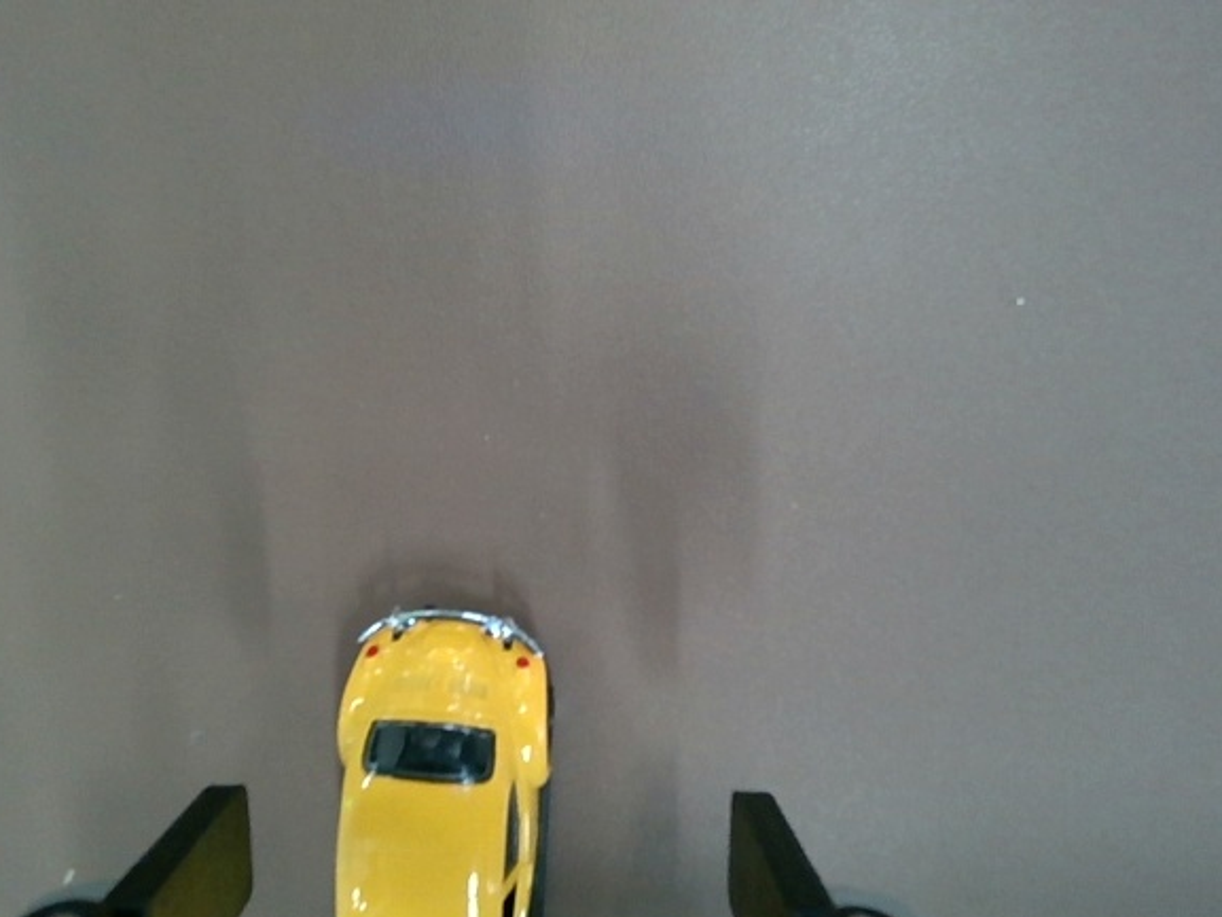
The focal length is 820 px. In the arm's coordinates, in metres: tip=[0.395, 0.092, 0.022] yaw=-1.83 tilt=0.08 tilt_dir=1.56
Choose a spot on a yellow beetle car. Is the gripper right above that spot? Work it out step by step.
Yellow beetle car: pixel (441, 846)
Spot straight below the gripper: (497, 809)
Offset right in the image ≈ -0.010 m
Offset up in the image ≈ -0.003 m
Image right, in the arm's axes = (cos(yaw), sin(yaw)) = (cos(-1.83), sin(-1.83)) = (-0.256, -0.967)
Image up, in the arm's axes = (-sin(yaw), cos(yaw)) = (0.967, -0.256)
Move = offset right * image right + offset up * image up = -0.010 * (-0.256, -0.967) + (-0.003) * (0.967, -0.256) = (0.000, 0.010) m
Goal = tip + move = (0.395, 0.092) + (0.000, 0.010) = (0.395, 0.102) m
Length of the move = sqrt(0.000^2 + 0.010^2) = 0.010 m
Lined up (within 0.02 m)? 0.010 < 0.02, so yes
